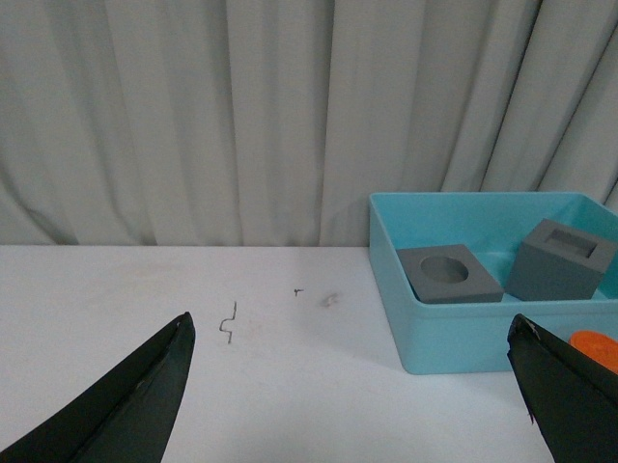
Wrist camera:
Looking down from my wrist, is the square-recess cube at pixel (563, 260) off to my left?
No.

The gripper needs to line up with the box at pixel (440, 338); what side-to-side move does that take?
Right by 11.6 cm.

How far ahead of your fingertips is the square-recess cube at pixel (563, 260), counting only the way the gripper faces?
28.7 cm.

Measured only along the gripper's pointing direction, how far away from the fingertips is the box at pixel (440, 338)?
18.8 cm.

